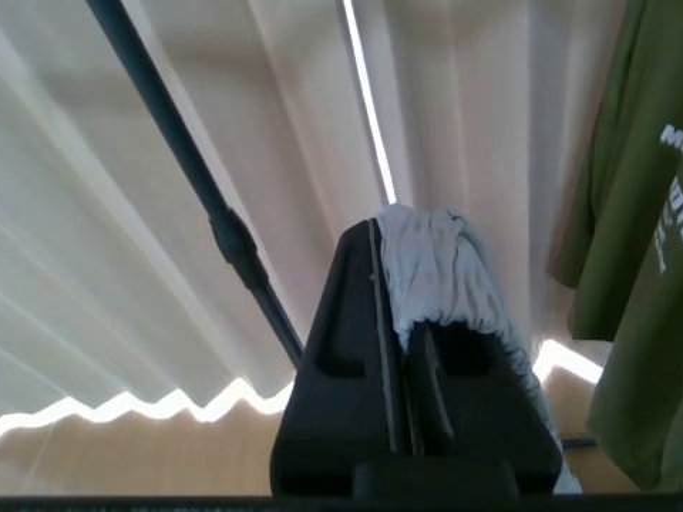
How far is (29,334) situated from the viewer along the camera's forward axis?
1017mm

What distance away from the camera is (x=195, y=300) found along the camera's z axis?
0.922m

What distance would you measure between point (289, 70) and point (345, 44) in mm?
82

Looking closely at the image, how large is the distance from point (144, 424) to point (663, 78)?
1372 mm

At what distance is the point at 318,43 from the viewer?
567 millimetres

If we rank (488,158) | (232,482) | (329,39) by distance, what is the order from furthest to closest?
(232,482), (488,158), (329,39)

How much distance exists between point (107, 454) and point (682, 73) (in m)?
1.452

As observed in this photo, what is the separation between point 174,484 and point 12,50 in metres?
1.019

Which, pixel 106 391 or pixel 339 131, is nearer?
pixel 339 131

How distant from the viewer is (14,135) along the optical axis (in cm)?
66.4

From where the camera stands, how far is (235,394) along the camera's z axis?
1254 mm

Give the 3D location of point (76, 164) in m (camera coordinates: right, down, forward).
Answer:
(-0.399, -0.138, 0.701)

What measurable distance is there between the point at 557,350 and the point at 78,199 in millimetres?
1034

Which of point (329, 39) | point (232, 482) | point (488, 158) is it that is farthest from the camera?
point (232, 482)

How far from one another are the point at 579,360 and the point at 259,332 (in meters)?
0.747

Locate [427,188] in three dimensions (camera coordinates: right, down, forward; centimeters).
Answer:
(13.5, -10.6, 72.0)

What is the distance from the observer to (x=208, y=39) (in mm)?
560

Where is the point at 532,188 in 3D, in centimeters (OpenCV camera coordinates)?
(30.2, -10.7, 72.0)

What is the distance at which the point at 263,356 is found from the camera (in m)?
1.106

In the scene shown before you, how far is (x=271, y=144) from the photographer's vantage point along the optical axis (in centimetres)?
67.5

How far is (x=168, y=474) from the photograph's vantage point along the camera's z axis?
3.876 feet

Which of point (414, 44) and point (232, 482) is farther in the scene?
point (232, 482)

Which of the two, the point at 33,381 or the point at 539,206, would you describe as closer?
the point at 539,206
